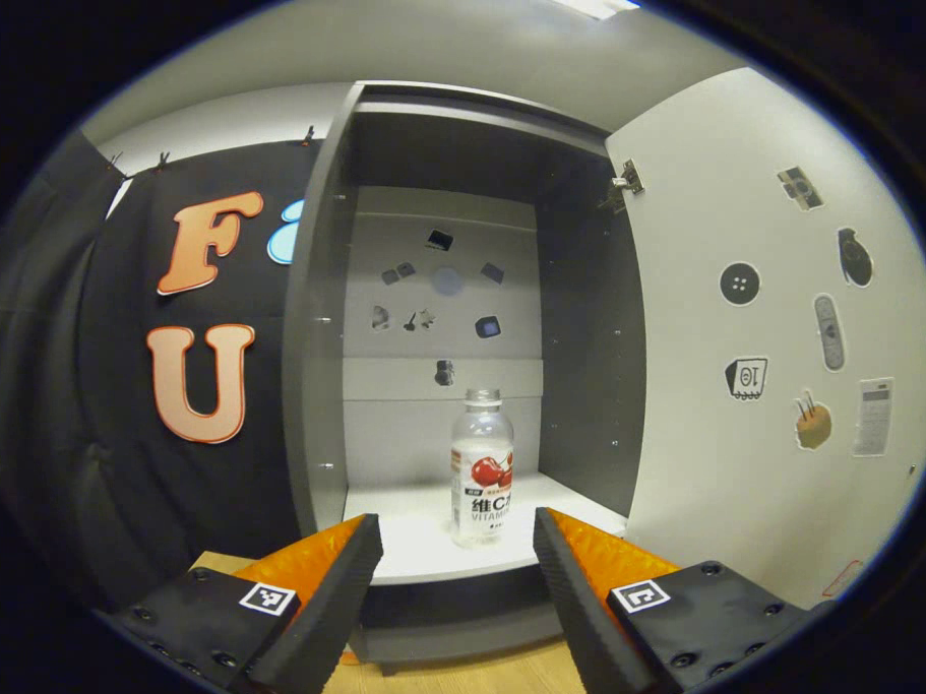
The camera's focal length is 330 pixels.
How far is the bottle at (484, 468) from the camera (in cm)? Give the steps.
Real size ≈ 6.1 cm
Edge pixels: (451, 468), (511, 468)
Apparent size = 511 − 451 = 60 px
Distance from the camera = focal length × real size ÷ apparent size = 330 × 6.1 ÷ 60 = 33.5 cm
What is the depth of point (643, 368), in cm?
35.7
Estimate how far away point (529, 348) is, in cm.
60.9
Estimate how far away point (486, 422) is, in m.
0.323
